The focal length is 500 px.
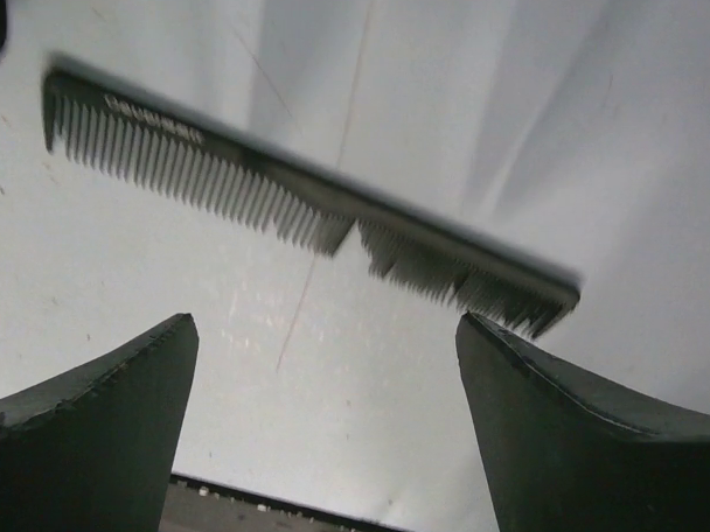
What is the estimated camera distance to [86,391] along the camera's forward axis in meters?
0.08

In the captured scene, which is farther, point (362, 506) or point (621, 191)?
point (362, 506)

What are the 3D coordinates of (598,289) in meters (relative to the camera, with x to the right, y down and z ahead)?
(0.082, 0.008, 0.173)

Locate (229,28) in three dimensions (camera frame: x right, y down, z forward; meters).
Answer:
(-0.034, -0.065, 0.134)

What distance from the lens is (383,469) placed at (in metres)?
0.24

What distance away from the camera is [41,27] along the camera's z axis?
0.449ft

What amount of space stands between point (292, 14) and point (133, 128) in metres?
0.06

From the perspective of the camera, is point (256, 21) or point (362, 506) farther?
point (362, 506)

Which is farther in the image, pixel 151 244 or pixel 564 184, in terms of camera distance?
pixel 151 244

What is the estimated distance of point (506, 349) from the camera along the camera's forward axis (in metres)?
0.11

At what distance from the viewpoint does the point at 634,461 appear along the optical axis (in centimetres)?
6.5

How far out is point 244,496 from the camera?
264 mm

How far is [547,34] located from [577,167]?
0.129ft

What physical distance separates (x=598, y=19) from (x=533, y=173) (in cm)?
4.2

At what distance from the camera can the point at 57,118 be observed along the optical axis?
151 millimetres

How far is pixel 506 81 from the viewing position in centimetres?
13.8

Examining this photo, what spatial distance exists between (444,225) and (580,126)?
1.89 inches

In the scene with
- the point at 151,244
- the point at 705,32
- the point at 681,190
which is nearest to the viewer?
the point at 705,32

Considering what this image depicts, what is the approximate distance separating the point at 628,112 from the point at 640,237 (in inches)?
1.64

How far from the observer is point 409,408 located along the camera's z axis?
21.4 centimetres

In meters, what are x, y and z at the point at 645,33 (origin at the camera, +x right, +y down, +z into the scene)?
(0.073, -0.058, 0.129)

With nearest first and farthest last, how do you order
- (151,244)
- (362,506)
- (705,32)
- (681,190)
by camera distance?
1. (705,32)
2. (681,190)
3. (151,244)
4. (362,506)

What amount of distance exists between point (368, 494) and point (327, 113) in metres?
0.19
